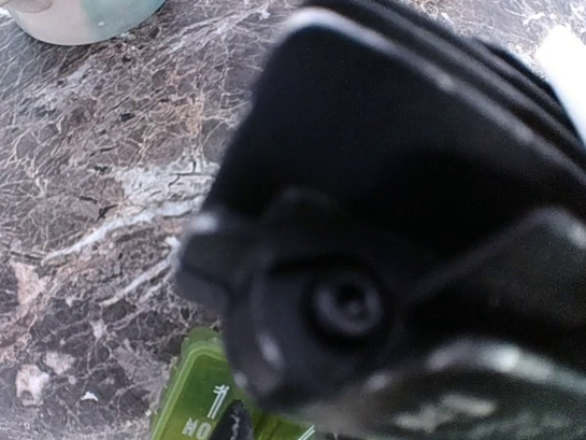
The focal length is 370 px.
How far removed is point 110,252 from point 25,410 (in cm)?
6.9

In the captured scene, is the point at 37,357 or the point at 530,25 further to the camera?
the point at 530,25

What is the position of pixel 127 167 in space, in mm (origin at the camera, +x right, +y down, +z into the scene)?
(-56, -18, 116)

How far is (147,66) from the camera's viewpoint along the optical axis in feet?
0.396

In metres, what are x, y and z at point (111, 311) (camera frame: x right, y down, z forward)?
(-0.060, 0.031, 0.110)

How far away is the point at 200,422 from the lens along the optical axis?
9.2cm

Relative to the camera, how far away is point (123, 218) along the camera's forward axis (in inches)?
4.49

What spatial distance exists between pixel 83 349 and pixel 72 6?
112 millimetres

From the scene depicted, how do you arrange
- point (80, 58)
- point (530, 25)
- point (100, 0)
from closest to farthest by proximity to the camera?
point (100, 0) → point (80, 58) → point (530, 25)

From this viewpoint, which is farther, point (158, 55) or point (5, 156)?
point (158, 55)

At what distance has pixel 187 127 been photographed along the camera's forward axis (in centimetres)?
12.3

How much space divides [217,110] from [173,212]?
0.131ft

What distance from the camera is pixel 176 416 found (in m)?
0.090

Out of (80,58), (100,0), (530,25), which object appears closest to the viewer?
(100,0)

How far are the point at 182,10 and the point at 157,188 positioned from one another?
7.4 cm

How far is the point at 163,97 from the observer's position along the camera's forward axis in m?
0.122

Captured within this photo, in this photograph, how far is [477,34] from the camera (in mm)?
176

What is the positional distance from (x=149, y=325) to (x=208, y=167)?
5.8cm

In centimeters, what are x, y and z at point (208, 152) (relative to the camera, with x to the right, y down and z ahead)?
(-3.0, -2.4, 12.5)

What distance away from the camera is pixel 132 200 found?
116 mm

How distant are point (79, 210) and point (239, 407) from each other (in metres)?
0.081

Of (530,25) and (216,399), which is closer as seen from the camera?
(216,399)

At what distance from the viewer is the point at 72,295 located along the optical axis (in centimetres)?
10.6
